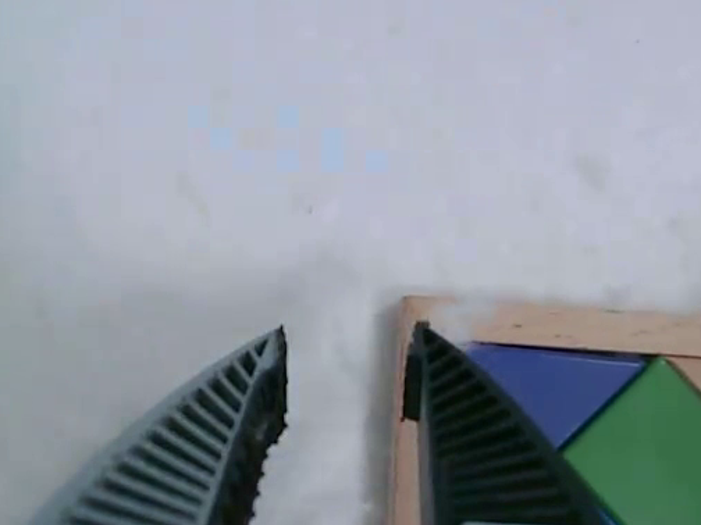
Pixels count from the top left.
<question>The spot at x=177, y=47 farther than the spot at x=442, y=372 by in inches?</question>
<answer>Estimated 1.3 inches.</answer>
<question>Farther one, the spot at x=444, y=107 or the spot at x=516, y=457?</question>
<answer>The spot at x=444, y=107 is farther.</answer>
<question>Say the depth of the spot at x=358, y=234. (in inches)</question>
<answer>I'd estimate 5.9 inches.</answer>
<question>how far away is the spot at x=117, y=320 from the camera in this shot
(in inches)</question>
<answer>Looks like 5.6 inches.</answer>
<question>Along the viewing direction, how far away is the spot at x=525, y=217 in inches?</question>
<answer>Estimated at 6.1 inches.</answer>
